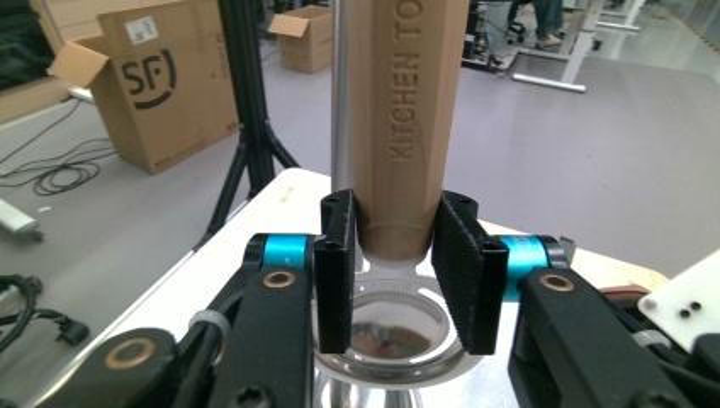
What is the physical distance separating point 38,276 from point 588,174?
227.8cm

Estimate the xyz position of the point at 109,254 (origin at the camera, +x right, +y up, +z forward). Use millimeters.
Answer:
(-878, -175, 1281)

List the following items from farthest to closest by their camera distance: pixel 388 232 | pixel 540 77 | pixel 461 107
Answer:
pixel 540 77 → pixel 461 107 → pixel 388 232

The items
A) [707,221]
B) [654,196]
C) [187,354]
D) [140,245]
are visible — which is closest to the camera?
[187,354]

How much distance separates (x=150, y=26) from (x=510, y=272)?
169.2 cm

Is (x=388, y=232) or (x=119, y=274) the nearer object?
(x=388, y=232)

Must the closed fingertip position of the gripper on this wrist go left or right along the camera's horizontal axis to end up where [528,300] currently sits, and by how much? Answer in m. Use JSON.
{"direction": "right", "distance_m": 0.022}

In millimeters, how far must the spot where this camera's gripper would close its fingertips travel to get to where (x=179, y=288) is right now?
408

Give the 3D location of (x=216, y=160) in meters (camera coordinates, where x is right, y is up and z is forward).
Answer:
(-0.691, 0.209, 1.769)

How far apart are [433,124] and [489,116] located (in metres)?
2.36

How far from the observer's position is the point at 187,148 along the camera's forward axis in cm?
175.4

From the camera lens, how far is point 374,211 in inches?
3.86

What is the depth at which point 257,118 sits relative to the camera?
1307 millimetres

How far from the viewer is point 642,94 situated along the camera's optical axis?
2.66 meters

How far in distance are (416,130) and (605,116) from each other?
2.78 metres

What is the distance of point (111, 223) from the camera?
1397mm

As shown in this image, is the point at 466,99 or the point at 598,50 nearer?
the point at 466,99

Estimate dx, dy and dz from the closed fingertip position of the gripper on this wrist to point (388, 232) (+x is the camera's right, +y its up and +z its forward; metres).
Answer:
(-0.002, 0.000, -0.014)

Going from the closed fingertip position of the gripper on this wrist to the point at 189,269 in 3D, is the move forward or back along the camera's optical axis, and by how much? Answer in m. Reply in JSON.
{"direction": "forward", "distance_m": 0.351}

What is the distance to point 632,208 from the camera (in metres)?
1.59

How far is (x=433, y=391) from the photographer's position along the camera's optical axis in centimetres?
34.7

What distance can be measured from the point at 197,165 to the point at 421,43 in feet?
5.99

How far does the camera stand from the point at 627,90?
2.71 metres

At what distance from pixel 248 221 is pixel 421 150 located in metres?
0.48

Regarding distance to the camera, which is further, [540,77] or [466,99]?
[540,77]

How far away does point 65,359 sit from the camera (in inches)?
38.42

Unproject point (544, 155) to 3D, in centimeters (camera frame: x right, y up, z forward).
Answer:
(95.6, 25.3, 190.9)
